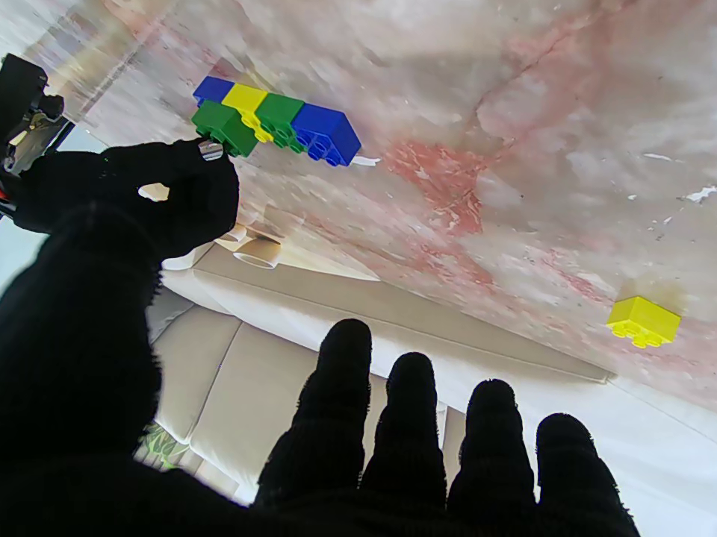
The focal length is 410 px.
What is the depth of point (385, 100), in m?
0.215
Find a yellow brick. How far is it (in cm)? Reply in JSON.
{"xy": [641, 321], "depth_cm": 27.1}
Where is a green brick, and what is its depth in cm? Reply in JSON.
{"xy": [216, 118], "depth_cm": 28.4}
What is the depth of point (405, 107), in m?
0.212
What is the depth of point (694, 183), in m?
0.164
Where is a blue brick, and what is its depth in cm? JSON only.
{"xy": [322, 125], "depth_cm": 24.8}
